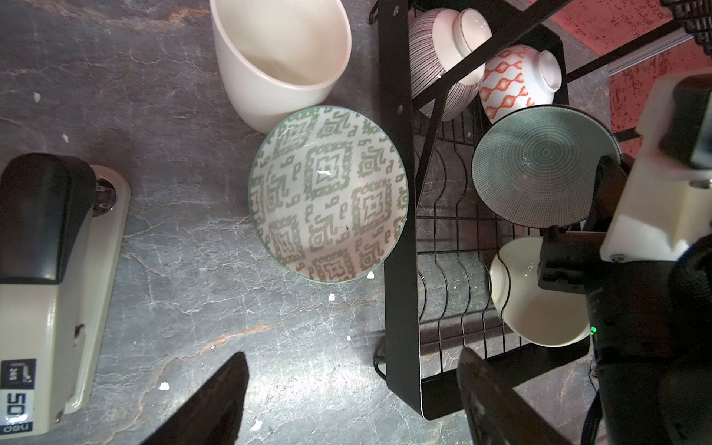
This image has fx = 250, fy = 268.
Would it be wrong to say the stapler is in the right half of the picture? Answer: yes
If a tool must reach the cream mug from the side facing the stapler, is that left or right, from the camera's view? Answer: left
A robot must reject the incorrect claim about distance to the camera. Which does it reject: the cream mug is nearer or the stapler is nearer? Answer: the cream mug is nearer
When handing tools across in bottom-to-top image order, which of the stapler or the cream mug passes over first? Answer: the stapler
